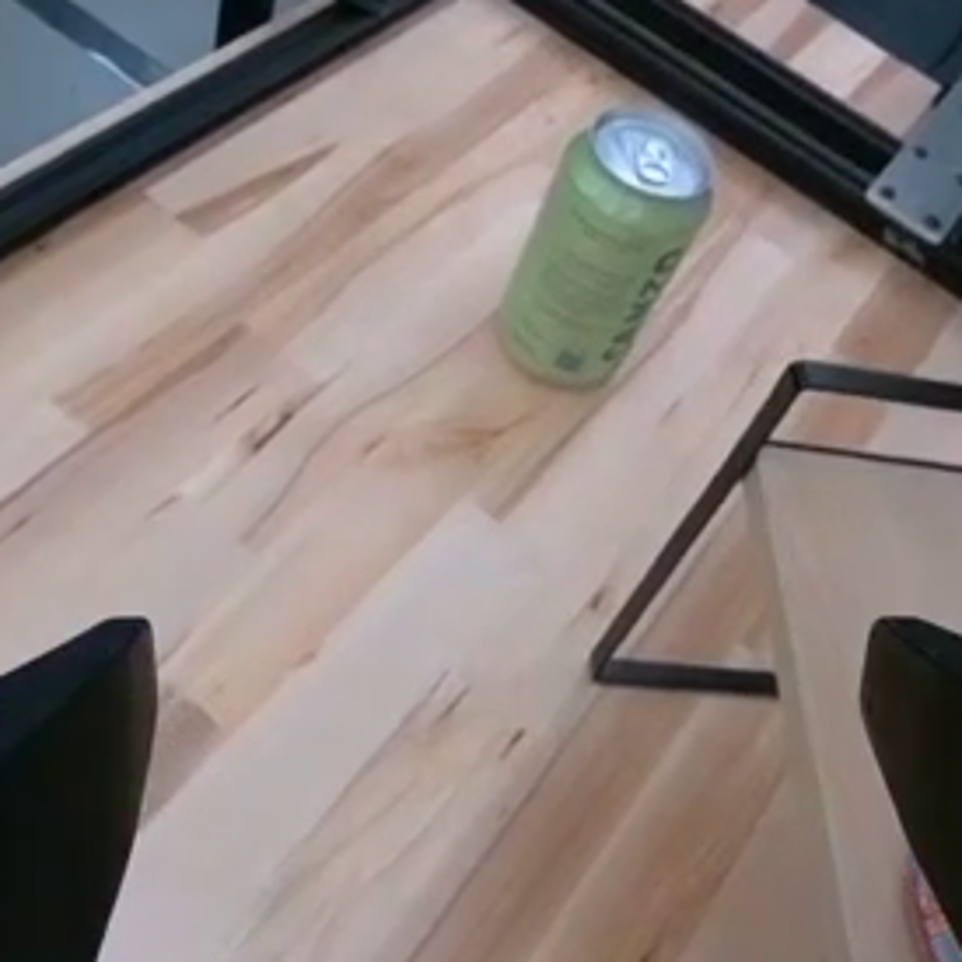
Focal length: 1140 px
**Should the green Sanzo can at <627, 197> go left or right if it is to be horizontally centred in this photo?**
Left

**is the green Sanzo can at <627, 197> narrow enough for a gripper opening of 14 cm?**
Yes

